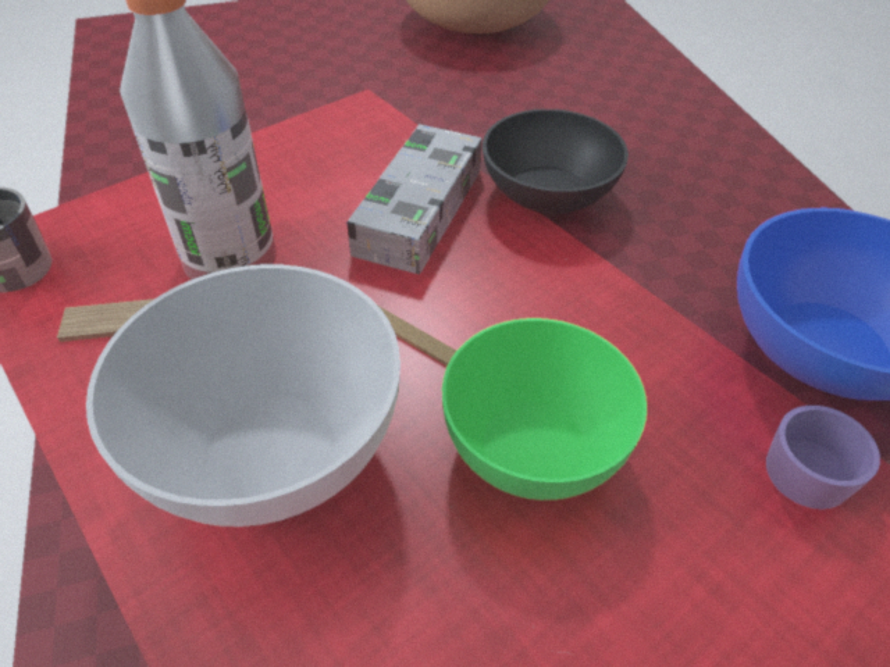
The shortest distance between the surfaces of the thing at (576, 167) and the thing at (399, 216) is 0.6 centimetres.
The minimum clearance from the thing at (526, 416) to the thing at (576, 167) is 13.0 centimetres.
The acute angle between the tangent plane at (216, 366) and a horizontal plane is 52°.
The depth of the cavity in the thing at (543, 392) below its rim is 4.7 centimetres.
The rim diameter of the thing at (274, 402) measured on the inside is 14.1 centimetres.
